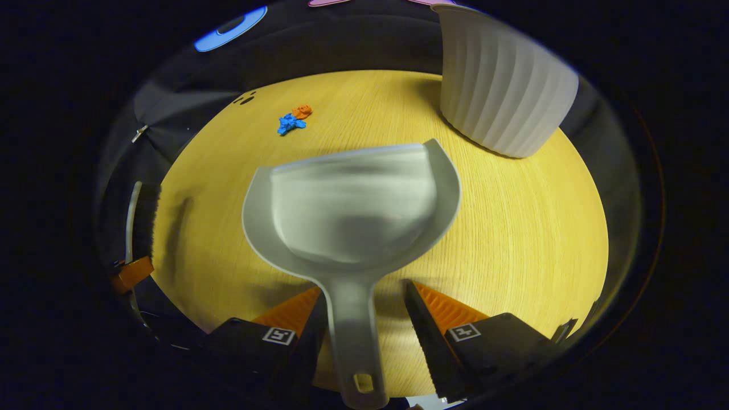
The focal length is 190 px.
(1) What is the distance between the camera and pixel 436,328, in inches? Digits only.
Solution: 2.8
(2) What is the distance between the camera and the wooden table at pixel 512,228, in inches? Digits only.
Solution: 5.6
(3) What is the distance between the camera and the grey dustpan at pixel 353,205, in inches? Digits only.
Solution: 6.5
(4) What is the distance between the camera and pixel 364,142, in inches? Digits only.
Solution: 8.3
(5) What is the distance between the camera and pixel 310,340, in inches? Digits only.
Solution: 2.7
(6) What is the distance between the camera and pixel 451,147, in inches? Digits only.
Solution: 7.7
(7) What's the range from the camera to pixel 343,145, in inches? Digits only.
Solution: 8.4
